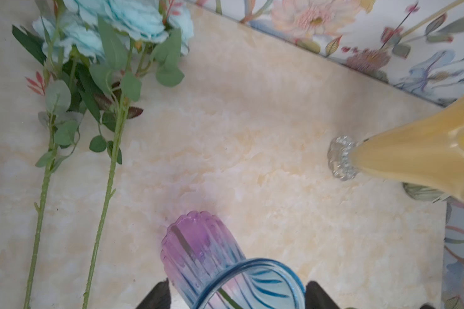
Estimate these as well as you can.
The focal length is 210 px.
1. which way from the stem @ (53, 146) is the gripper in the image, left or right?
right
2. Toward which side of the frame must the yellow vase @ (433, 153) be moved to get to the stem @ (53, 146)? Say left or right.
left
